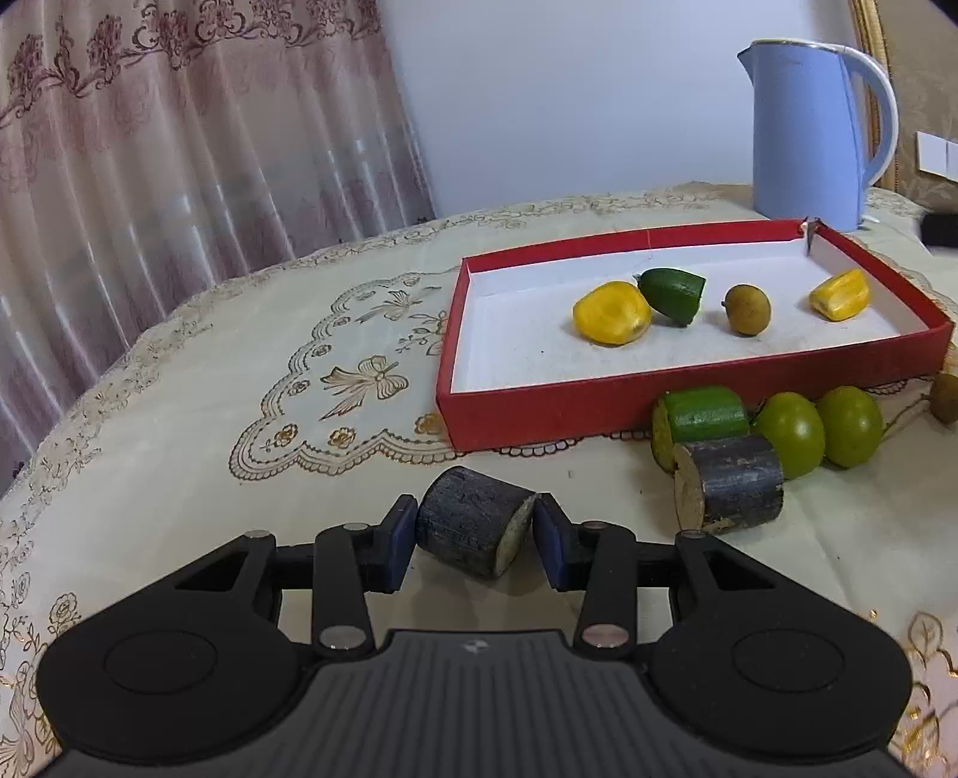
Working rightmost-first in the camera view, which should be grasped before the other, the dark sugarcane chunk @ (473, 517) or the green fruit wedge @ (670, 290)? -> The green fruit wedge.
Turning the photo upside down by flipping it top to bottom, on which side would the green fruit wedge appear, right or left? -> Right.
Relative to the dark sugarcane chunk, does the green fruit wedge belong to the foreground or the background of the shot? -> The background.
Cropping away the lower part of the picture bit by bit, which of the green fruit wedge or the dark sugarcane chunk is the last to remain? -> The green fruit wedge.
